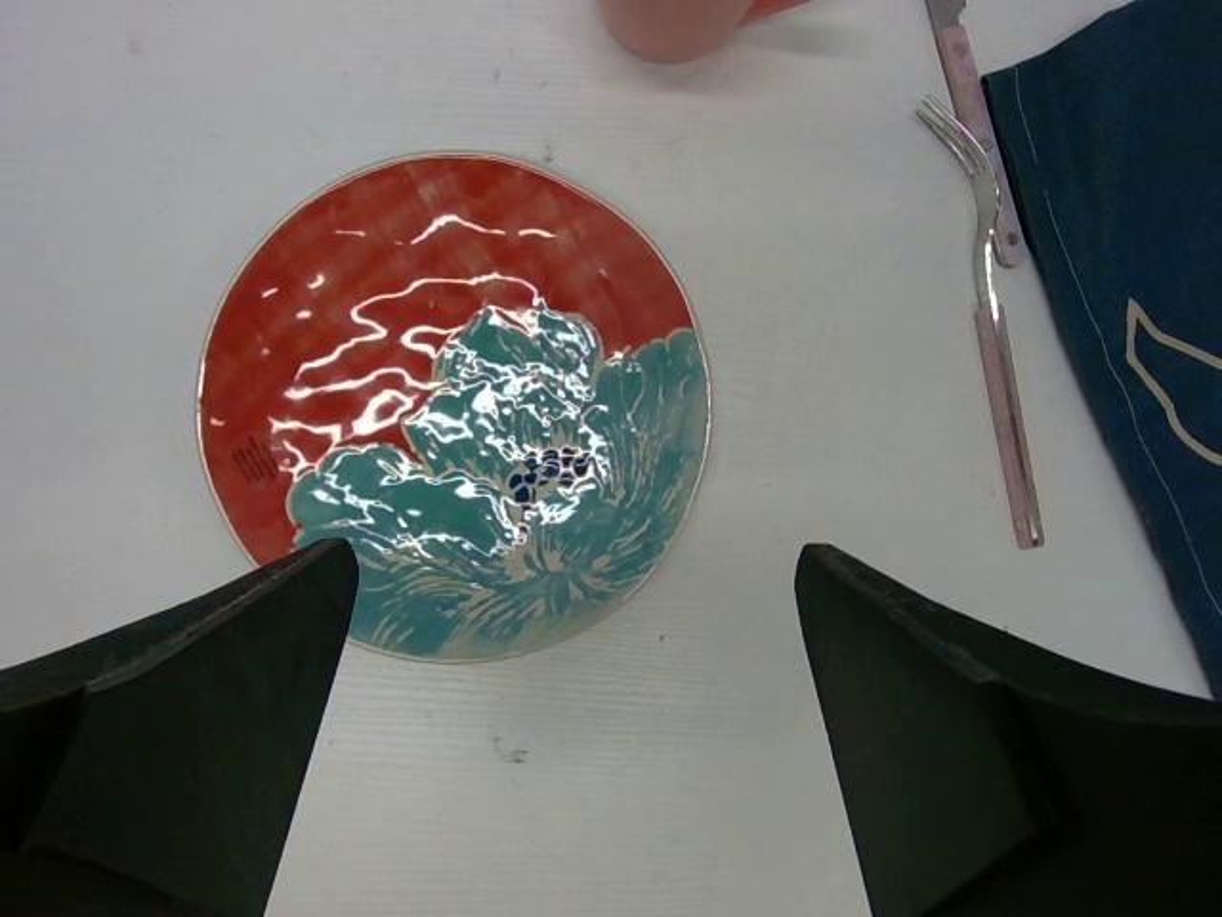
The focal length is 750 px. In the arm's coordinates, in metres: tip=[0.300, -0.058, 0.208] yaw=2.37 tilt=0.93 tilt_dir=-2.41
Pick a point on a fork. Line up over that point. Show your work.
Fork: at (995, 325)
Going straight down, the gripper lands at: (557, 526)
Offset right in the picture: about 0.207 m
Offset up in the picture: about 0.094 m
Picture right, in the arm's axes = (cos(yaw), sin(yaw)) = (cos(2.37), sin(2.37)) = (-0.717, 0.697)
Picture up, in the arm's axes = (-sin(yaw), cos(yaw)) = (-0.697, -0.717)
Move = offset right * picture right + offset up * picture up = 0.207 * (-0.717, 0.697) + 0.094 * (-0.697, -0.717) = (-0.214, 0.077) m
Goal = tip + move = (0.300, -0.058) + (-0.214, 0.077) = (0.086, 0.019) m
Length of the move = sqrt((-0.214)^2 + 0.077^2) = 0.227 m
Lined up to begin with (within 0.02 m)? 0.227 >= 0.02, so no
